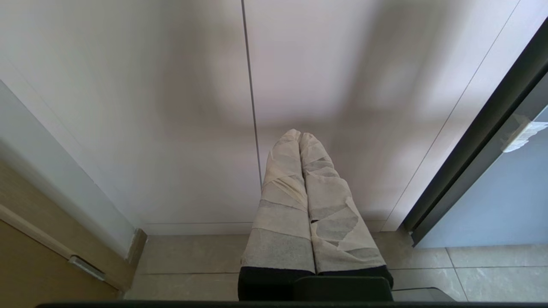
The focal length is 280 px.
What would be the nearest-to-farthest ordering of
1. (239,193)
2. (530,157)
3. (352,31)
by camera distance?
(352,31)
(530,157)
(239,193)

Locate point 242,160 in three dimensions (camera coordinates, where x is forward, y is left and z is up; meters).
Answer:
(0.754, 0.085, -0.008)

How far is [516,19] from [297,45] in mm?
382

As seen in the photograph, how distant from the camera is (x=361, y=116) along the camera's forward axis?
0.640 m

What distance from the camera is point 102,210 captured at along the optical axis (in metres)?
0.829

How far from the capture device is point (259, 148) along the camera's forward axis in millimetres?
719

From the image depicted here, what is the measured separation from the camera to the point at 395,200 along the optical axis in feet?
3.073

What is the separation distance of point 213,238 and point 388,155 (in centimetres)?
72.5

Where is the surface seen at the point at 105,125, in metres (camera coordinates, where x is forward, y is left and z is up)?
(0.635, 0.386, 0.072)

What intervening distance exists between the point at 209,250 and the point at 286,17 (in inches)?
34.88

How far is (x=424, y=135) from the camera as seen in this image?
695mm

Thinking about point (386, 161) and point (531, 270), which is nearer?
point (386, 161)

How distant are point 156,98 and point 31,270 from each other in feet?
1.533

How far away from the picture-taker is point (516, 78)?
56.8 centimetres

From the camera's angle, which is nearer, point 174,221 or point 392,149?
point 392,149

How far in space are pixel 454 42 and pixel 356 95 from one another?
7.69 inches

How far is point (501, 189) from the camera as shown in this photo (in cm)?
73.9

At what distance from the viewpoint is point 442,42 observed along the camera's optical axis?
50.6 centimetres

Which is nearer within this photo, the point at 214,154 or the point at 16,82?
the point at 16,82

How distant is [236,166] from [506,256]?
1.063 metres

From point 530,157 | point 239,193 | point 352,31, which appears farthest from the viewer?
point 239,193

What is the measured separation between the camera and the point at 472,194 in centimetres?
75.6

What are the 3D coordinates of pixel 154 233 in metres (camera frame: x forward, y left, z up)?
(1.088, 0.468, -0.302)
